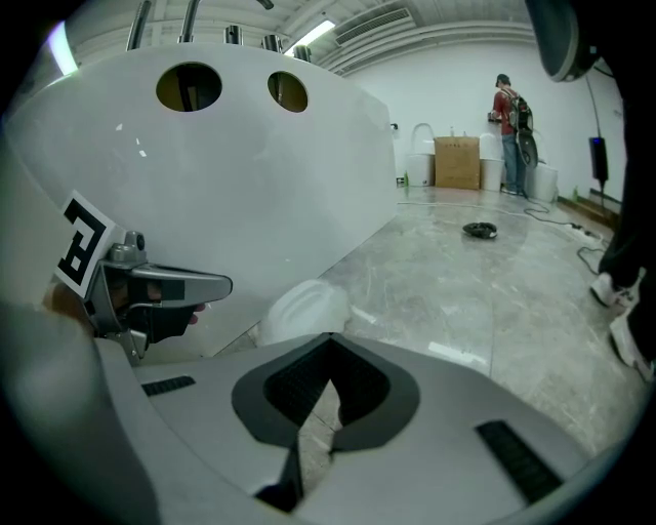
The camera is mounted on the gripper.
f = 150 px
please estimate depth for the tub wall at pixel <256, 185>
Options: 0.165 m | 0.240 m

0.240 m

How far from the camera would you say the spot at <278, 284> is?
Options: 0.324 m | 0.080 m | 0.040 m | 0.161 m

0.324 m

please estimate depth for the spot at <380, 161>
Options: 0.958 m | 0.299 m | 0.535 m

0.535 m

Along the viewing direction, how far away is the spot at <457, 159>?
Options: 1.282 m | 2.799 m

1.282 m

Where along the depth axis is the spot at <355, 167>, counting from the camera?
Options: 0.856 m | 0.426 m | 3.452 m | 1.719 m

0.426 m

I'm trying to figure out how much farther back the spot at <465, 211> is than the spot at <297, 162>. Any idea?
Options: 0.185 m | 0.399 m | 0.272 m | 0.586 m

0.399 m

